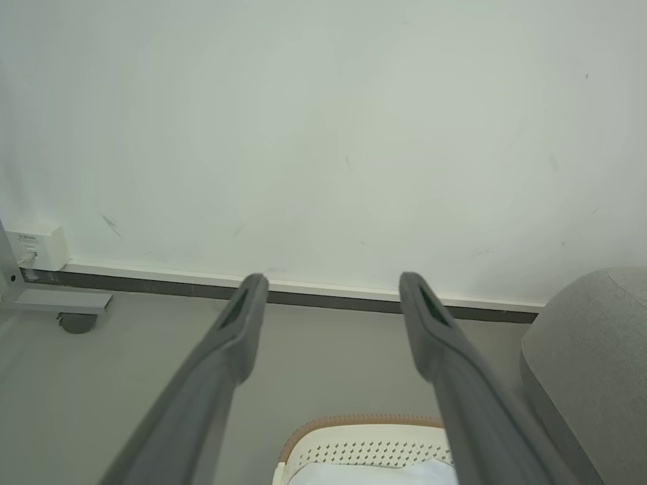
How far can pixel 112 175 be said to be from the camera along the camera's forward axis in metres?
0.636

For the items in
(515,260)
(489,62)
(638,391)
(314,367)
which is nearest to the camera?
(638,391)

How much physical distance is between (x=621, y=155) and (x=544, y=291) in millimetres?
366

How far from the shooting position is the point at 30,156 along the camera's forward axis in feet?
1.998

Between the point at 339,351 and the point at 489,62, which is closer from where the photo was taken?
the point at 489,62

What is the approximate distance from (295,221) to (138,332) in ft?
1.325

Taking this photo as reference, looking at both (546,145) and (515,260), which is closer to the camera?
(546,145)

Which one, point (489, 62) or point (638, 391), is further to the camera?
point (489, 62)

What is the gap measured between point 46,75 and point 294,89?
0.422 m

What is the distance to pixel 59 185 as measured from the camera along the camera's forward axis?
640 millimetres

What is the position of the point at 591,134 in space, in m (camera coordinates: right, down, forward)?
(0.536, -0.217, 0.642)

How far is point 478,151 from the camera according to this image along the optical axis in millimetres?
652

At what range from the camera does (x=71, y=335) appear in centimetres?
64.0

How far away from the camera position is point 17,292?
60.2 centimetres

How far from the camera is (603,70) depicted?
0.582 m

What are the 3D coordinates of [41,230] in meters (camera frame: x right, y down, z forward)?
(-0.571, -0.026, 0.649)

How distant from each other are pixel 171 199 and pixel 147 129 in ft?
0.446

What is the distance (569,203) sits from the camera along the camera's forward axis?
72.0cm

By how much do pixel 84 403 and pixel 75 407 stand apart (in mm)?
13

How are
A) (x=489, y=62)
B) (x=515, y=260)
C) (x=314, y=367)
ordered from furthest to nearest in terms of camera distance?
1. (x=515, y=260)
2. (x=314, y=367)
3. (x=489, y=62)

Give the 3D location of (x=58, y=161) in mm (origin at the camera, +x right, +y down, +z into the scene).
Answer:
(-503, -155, 617)

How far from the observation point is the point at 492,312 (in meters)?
0.871

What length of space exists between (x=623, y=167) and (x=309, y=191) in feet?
2.208
